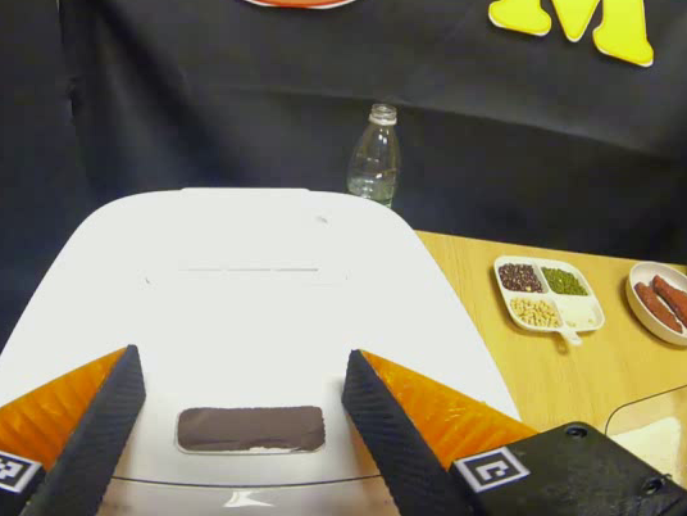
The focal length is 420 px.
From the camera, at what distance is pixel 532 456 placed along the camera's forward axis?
7.8cm

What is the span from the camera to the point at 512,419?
10.5cm

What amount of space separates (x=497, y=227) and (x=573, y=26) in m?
0.44

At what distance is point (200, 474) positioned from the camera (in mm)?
117

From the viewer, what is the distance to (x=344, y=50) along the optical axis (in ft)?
1.83

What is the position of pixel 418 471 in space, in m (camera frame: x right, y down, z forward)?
(0.021, 0.060, 0.088)

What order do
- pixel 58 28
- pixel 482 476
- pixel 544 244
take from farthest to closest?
pixel 544 244, pixel 58 28, pixel 482 476

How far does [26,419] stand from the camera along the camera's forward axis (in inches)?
3.09

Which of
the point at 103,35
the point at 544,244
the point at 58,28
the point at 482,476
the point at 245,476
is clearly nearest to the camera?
the point at 482,476

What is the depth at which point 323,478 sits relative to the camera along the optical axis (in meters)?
0.12

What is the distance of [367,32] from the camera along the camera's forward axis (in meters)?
0.54

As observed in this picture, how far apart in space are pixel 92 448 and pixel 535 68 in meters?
0.73

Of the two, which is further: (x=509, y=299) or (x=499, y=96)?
(x=499, y=96)

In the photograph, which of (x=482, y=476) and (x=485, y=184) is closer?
(x=482, y=476)

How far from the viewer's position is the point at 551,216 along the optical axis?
0.71 m

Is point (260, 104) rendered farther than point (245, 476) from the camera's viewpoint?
Yes

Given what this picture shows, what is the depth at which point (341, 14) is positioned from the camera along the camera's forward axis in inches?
20.46

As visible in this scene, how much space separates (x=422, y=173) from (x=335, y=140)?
166 mm

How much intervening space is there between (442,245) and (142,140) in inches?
22.14

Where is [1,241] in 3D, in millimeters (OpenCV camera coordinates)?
(-587, -9, 531)

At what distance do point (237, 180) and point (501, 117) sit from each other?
0.48 meters

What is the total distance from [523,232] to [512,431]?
71.5cm

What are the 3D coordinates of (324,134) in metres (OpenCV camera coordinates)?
(-0.026, -0.228, 0.641)
